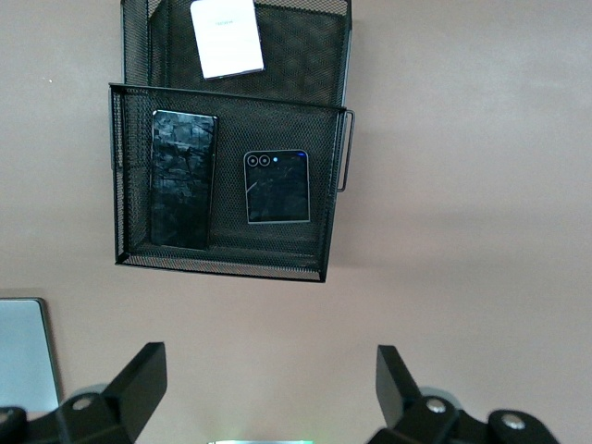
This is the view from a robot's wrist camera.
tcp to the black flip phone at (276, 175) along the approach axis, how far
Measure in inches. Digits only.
9.8
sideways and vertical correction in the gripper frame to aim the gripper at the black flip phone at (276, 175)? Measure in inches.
0.5 to the left, 3.4 up
